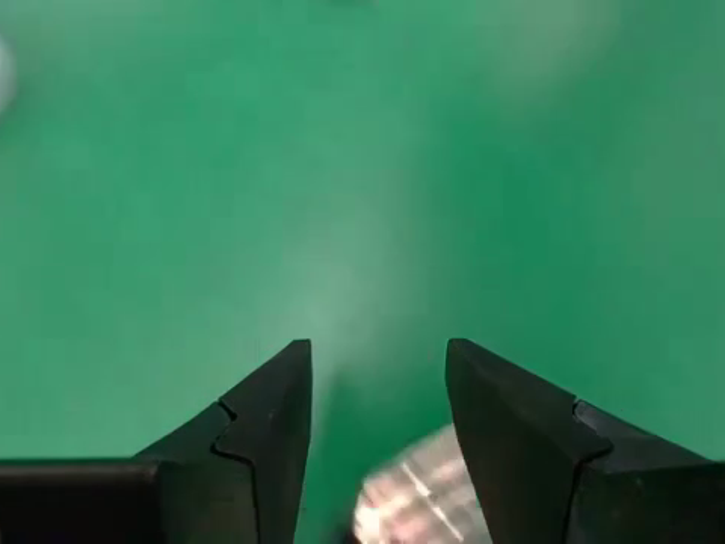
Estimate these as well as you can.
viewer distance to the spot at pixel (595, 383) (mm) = 134
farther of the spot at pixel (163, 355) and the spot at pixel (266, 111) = spot at pixel (266, 111)
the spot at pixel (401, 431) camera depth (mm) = 133
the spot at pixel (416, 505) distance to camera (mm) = 125
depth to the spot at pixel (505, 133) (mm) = 156
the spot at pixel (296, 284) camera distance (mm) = 145
